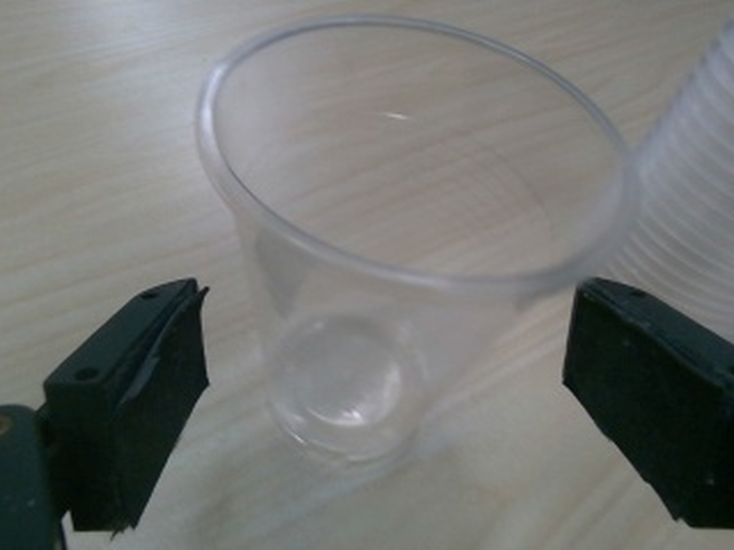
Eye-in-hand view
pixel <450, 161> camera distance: 0.231 m
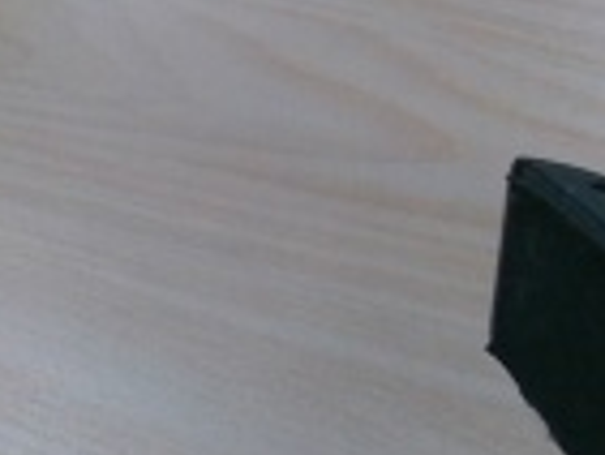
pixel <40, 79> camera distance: 0.200 m
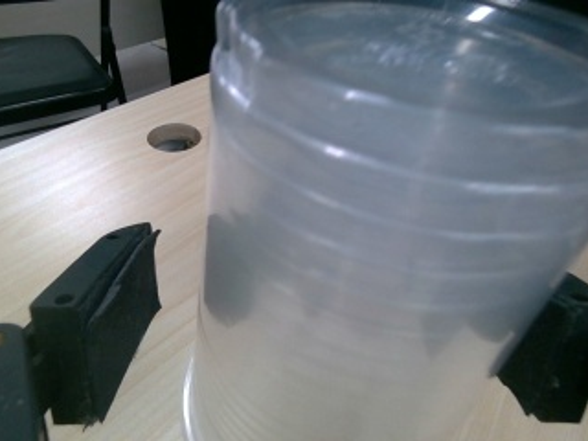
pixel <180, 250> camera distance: 0.265 m
